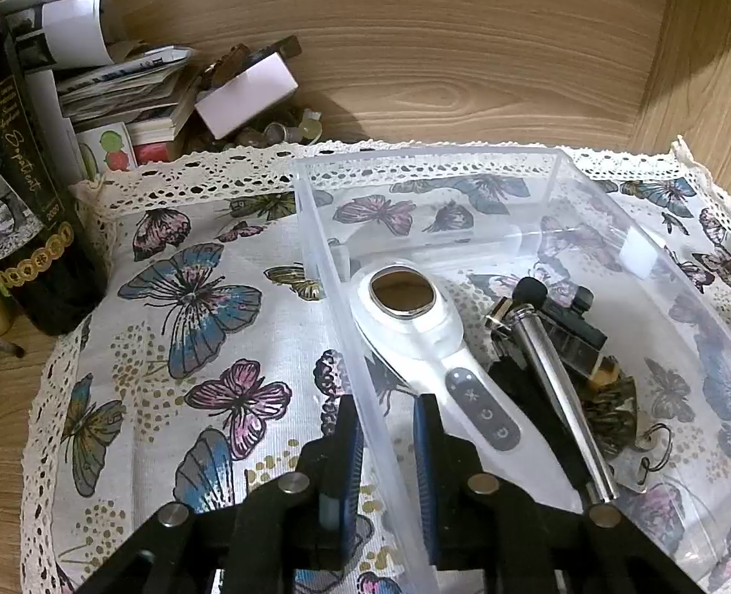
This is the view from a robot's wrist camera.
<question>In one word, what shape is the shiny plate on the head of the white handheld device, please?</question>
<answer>Round</answer>
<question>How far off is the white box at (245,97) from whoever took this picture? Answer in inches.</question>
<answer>approx. 9.8 in</answer>
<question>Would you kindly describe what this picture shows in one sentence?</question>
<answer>A black two-fingered gripper reaches over the edge of a clear plastic container holding a white handheld device, a silver tube and some dark small items, on a butterfly-patterned cloth with a lace border.</answer>
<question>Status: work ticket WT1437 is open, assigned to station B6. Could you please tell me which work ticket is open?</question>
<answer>The open work ticket is WT1437.</answer>
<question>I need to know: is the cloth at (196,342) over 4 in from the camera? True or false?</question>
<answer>true</answer>
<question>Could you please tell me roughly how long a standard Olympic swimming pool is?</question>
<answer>50 metres</answer>
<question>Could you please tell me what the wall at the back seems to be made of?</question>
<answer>It seems to be made of wood or a wood-grain panel.</answer>
